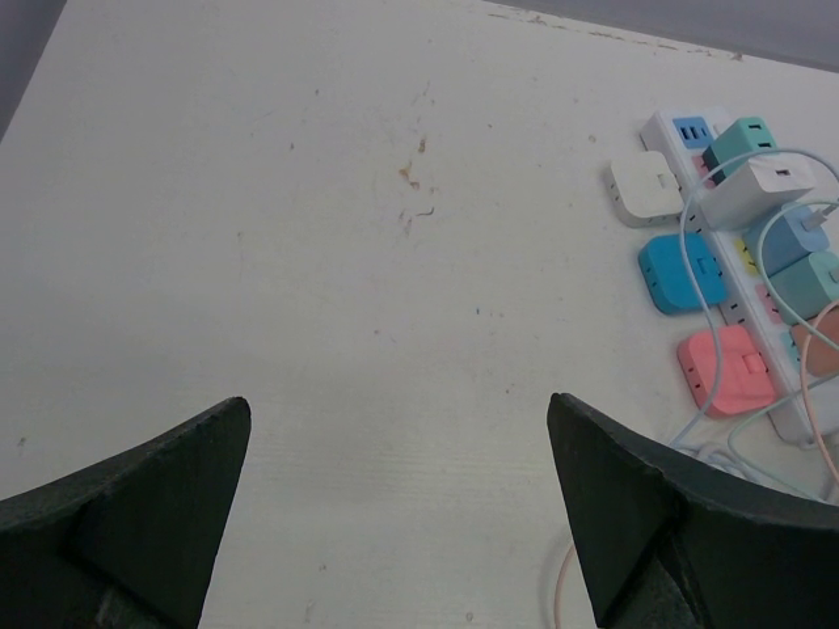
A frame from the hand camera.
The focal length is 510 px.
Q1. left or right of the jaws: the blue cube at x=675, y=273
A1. Relative to the gripper, the blue cube at x=675, y=273 is on the right.

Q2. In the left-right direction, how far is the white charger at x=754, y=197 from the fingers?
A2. The off-center distance of the white charger at x=754, y=197 from the gripper centerline is 0.253 m to the right.

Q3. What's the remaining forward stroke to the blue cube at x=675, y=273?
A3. Along the gripper's pointing direction, the blue cube at x=675, y=273 lies ahead of the fingertips by 0.214 m.

